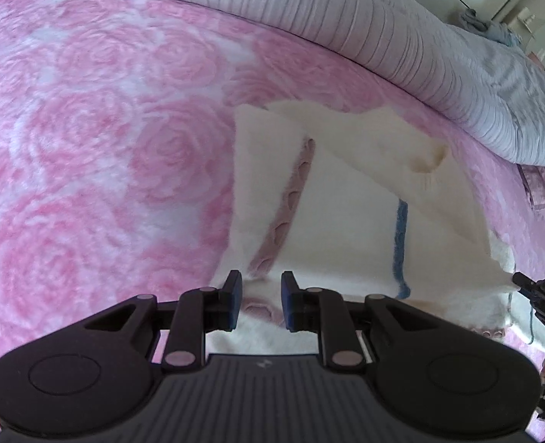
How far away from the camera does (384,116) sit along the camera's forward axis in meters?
0.363

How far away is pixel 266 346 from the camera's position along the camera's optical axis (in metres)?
0.196

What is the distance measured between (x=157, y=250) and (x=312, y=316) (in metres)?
0.150

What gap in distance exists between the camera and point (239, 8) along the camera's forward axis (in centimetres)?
35.3

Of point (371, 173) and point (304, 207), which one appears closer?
point (304, 207)

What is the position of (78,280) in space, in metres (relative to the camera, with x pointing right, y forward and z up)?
(-0.143, 0.174, -0.046)

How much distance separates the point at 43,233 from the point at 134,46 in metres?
0.256

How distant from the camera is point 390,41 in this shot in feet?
1.281

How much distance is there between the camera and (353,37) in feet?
1.267

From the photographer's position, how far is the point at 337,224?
26.2cm

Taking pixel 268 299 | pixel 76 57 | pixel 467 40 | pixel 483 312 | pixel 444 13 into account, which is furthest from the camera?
pixel 444 13

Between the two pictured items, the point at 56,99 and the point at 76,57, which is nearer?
the point at 56,99

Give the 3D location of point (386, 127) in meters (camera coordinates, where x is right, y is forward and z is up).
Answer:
(0.161, 0.363, 0.130)

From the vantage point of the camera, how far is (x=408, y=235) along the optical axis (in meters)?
0.300

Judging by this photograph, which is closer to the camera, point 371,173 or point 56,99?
point 56,99

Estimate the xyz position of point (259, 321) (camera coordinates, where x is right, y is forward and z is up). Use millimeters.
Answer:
(-9, 201, -74)

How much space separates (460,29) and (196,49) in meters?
1.090

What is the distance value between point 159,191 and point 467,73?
0.667 m

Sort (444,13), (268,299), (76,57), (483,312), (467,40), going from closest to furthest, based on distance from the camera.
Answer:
1. (268,299)
2. (76,57)
3. (483,312)
4. (467,40)
5. (444,13)

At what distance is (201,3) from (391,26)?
0.324 meters

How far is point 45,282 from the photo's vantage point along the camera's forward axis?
6.32 inches

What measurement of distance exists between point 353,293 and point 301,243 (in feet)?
0.213

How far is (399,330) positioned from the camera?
72mm
